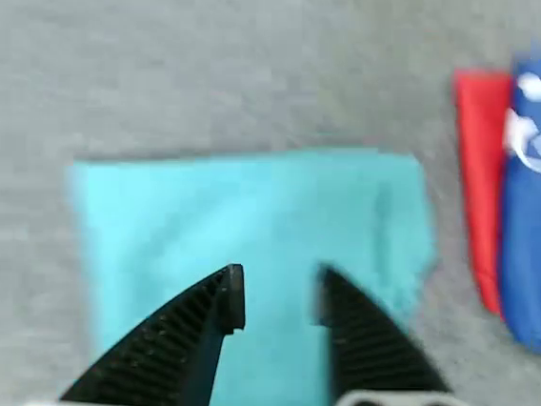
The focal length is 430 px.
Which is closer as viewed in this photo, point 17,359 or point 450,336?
point 17,359

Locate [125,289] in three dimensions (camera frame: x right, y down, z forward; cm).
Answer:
(-7.9, 4.7, 23.4)

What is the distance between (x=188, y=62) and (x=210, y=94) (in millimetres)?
22

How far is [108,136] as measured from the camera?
0.234 metres

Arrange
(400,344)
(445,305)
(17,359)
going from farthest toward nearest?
1. (445,305)
2. (17,359)
3. (400,344)

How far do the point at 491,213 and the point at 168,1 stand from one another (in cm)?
21.9

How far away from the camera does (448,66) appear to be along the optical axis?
270 mm

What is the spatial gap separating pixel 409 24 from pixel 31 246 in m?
0.251

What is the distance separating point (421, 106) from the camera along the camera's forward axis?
26.7 centimetres

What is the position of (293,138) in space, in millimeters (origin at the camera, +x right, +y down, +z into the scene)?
(14, -37, 253)

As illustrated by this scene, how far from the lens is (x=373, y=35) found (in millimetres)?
264

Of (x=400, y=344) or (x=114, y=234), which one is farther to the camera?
(x=114, y=234)

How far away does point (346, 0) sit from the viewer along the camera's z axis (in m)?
0.261

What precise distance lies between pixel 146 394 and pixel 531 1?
1.050 feet

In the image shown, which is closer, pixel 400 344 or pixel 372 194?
pixel 400 344

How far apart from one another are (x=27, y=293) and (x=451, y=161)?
25.3 centimetres

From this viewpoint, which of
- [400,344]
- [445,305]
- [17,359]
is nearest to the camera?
[400,344]

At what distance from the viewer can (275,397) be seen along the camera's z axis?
0.246 meters

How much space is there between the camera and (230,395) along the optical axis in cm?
24.2

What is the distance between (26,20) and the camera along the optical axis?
22.7cm

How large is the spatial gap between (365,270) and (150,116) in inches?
5.98

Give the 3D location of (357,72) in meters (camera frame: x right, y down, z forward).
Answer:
(0.052, -0.078, 0.261)

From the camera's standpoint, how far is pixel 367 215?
259 millimetres
